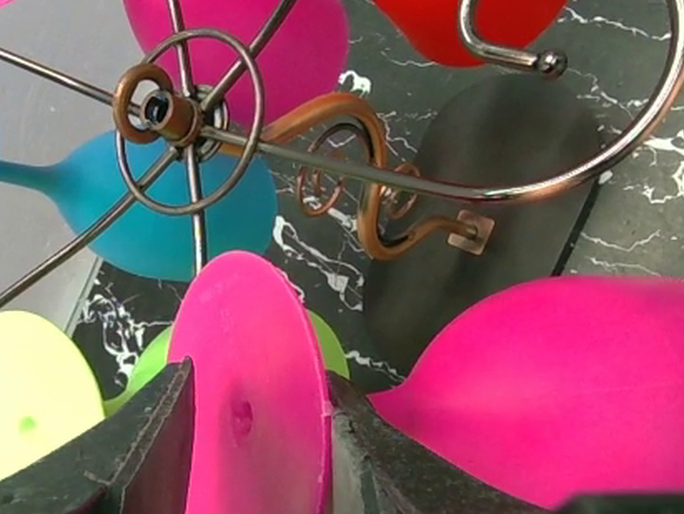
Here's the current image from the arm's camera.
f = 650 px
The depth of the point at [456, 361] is 7.2 in.
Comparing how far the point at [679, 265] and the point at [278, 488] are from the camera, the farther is the point at [679, 265].
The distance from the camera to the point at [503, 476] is 6.6 in.
